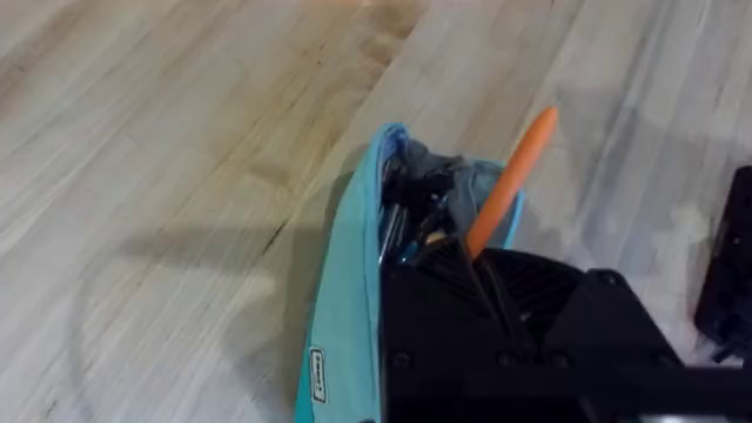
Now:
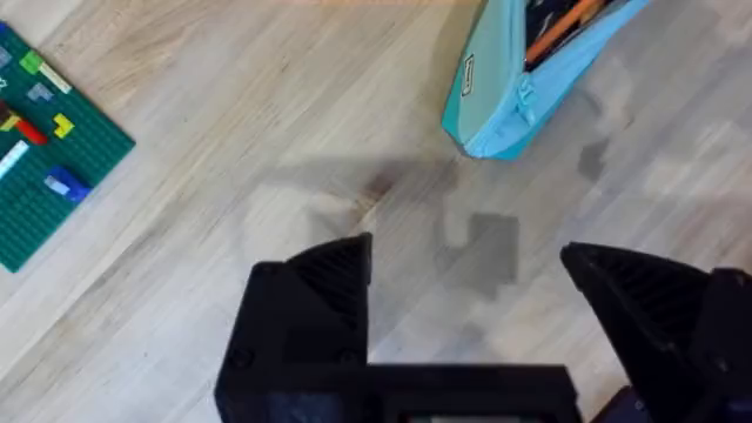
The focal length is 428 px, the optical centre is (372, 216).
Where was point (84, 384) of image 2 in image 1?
out of view
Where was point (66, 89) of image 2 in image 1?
out of view
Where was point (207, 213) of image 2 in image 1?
out of view
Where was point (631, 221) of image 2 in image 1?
out of view
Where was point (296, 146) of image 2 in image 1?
out of view
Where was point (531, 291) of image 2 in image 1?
out of view
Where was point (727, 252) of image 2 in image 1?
out of view
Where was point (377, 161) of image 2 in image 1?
out of view
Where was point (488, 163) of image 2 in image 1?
out of view
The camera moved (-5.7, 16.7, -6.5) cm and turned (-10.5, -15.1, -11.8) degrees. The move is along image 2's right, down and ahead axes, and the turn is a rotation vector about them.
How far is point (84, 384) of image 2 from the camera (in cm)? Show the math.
Same point in image 1: out of view, so can't triangulate
Depth by eye ≈ 39.2 cm
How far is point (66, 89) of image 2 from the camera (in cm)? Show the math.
Same point in image 1: out of view, so can't triangulate
Depth by eye ≈ 38.6 cm
